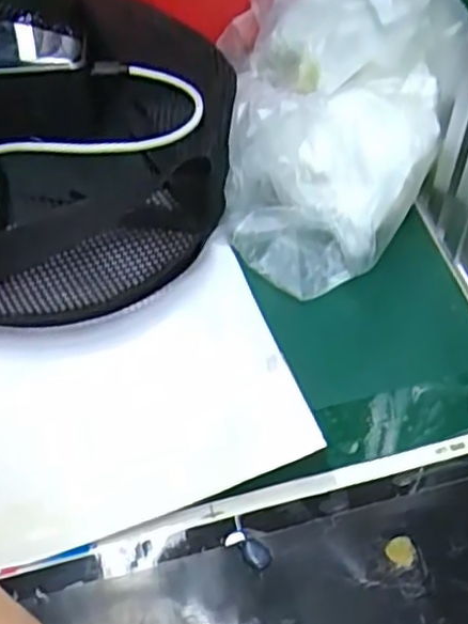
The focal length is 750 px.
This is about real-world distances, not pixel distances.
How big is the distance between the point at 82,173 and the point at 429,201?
19.0 cm

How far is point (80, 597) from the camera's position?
11.84 inches

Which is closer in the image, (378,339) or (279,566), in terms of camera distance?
(279,566)

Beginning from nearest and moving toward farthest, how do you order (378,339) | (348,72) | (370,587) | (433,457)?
(370,587)
(433,457)
(378,339)
(348,72)

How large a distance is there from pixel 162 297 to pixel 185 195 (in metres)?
0.06

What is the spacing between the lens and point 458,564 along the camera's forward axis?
30.3 centimetres

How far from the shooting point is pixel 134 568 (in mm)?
309

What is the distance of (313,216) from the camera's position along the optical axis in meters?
0.39

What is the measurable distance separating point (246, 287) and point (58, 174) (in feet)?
0.40

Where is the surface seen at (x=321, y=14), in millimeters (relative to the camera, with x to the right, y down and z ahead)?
(48, -161, 426)

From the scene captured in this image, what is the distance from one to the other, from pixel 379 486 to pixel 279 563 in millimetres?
56

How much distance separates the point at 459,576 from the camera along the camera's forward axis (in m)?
0.30

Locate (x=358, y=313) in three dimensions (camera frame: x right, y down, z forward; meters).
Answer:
(0.064, 0.001, 0.386)

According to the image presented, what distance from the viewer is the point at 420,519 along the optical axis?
31.5 cm

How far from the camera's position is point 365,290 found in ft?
1.27

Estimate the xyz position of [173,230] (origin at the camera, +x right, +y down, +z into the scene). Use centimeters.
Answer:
(-3.3, -4.4, 41.7)

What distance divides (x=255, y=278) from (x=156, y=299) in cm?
5.4

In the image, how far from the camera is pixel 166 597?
301 millimetres

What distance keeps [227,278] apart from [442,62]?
170 millimetres

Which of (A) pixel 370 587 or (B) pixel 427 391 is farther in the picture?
(B) pixel 427 391

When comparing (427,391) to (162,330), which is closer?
(427,391)

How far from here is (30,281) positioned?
0.41 m

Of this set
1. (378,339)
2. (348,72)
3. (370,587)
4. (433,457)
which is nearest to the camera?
(370,587)
